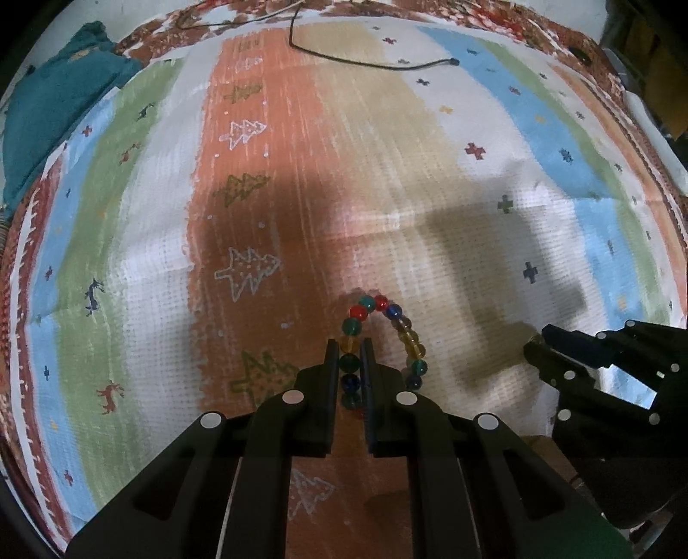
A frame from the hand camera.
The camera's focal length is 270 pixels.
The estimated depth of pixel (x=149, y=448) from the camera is 11.5 centimeters.
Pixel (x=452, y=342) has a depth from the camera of 15.0 centimeters.
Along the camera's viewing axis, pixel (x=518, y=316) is 15.4 centimeters out.
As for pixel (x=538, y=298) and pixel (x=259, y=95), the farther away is pixel (x=259, y=95).
